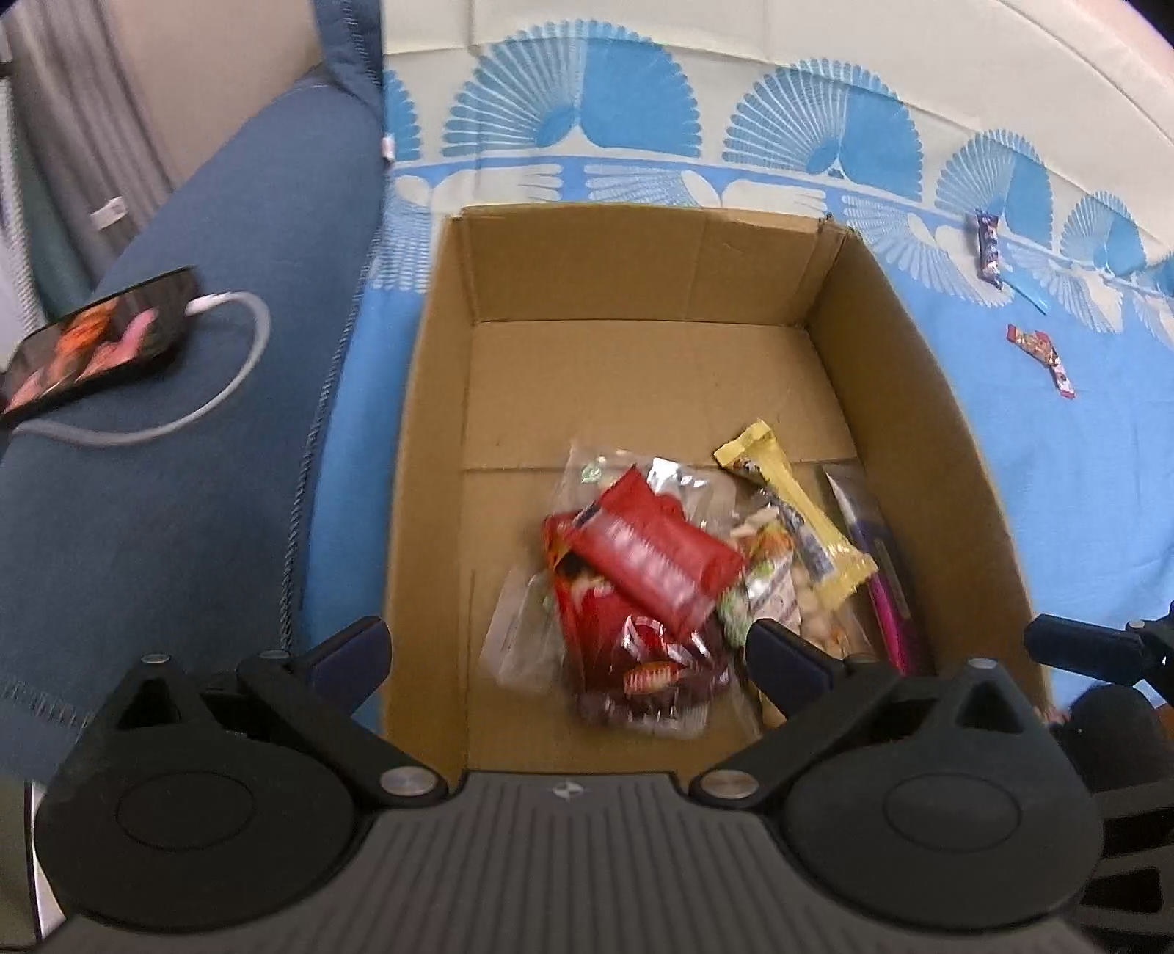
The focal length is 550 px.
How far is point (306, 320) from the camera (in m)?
0.33
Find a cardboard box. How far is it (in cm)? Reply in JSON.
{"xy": [642, 329], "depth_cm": 39.7}
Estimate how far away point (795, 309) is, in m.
0.39
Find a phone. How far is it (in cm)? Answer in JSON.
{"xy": [119, 336], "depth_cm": 21.3}
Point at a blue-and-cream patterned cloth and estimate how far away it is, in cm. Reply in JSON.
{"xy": [899, 117], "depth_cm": 45.1}
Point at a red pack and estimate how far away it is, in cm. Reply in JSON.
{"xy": [633, 534], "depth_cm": 27.1}
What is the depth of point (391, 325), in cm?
43.7
